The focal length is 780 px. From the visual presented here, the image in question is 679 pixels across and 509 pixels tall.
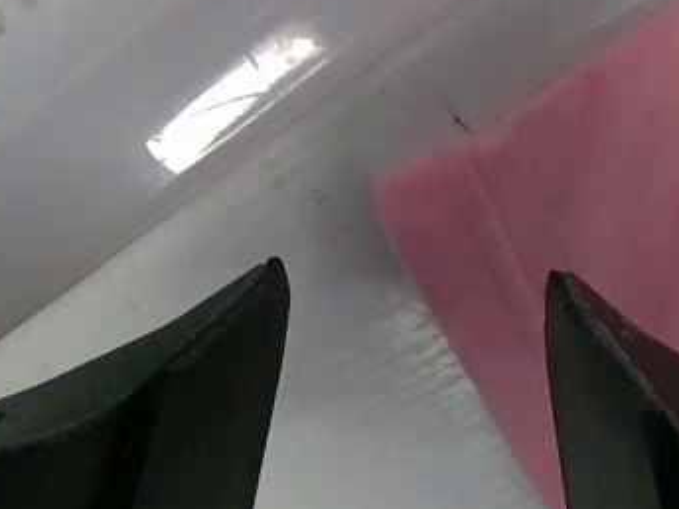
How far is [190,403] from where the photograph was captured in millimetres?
101

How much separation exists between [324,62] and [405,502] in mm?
109

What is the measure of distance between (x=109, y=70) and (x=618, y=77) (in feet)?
0.355

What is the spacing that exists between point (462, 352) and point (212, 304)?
2.97 inches

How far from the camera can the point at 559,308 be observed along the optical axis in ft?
0.436

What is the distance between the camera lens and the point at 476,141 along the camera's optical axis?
16.4 centimetres

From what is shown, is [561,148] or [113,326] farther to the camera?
[113,326]

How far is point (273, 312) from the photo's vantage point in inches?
5.64

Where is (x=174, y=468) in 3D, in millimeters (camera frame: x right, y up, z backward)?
(-19, -25, -96)

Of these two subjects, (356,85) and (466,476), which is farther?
(466,476)

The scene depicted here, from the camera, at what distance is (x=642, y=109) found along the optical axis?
15.6cm

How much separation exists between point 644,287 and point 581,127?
0.132ft

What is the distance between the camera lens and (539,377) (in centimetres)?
18.0

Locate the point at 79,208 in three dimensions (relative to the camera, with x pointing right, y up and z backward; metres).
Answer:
(-0.057, 0.011, -0.181)

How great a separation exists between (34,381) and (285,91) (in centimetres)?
9.4

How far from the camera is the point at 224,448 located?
0.116 metres

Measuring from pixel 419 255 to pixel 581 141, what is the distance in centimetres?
4.4

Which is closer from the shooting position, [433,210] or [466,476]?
[433,210]

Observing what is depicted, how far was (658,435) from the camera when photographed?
0.238 feet

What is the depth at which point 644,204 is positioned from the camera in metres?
0.163

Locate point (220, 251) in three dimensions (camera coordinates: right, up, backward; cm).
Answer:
(-2.6, 0.1, -18.0)
